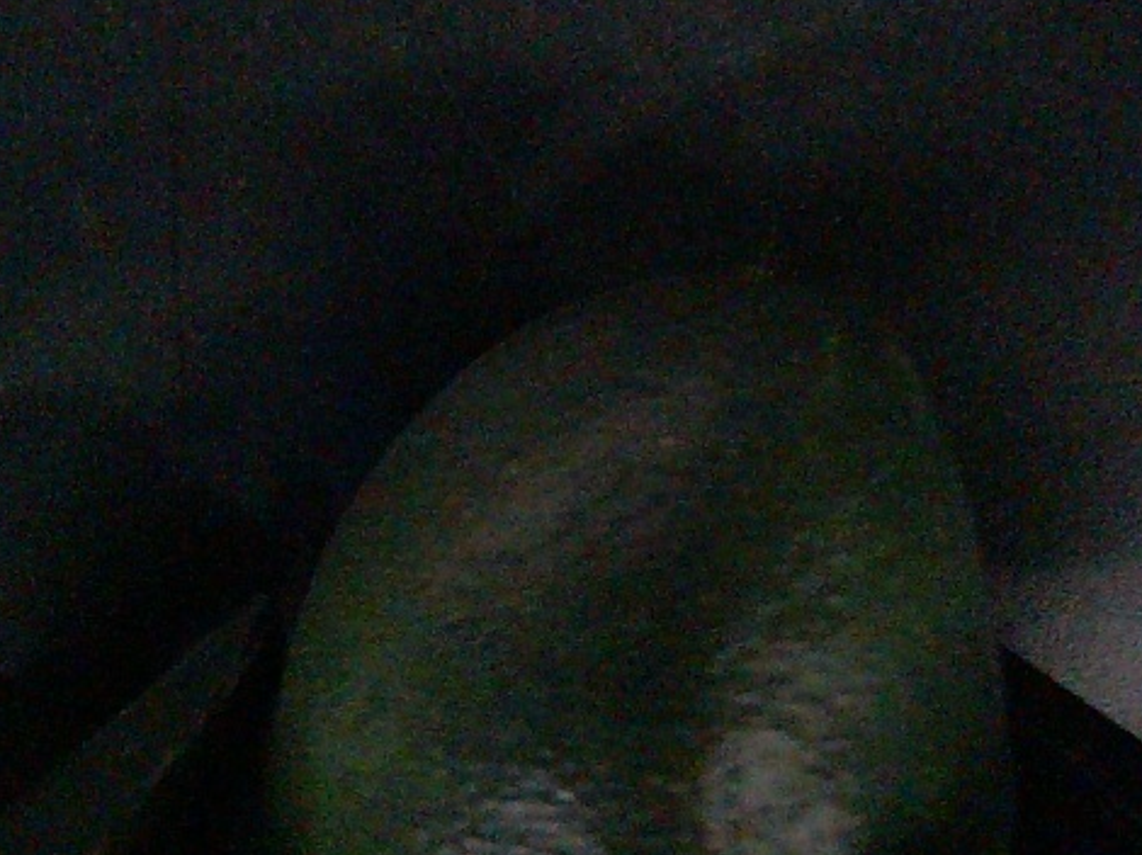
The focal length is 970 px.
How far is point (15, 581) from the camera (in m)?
0.126
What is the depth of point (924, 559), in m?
0.067
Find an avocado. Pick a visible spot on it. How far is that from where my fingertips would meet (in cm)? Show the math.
Where the fingertips would meet: at (595, 639), depth ≈ 10.0 cm
Avocado: at (642, 715), depth ≈ 6.2 cm
Ahead = object depth - fingertip depth = 6.2 - 10.0 = -3.8 cm
Right of the fingertips ≈ 0.0 cm
Down from the fingertips ≈ -0.4 cm
Total distance = √(ahead² + right² + down²) = √((-3.8)² + 0.0² + (-0.4)²) = 3.8 cm
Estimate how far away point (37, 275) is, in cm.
11.9
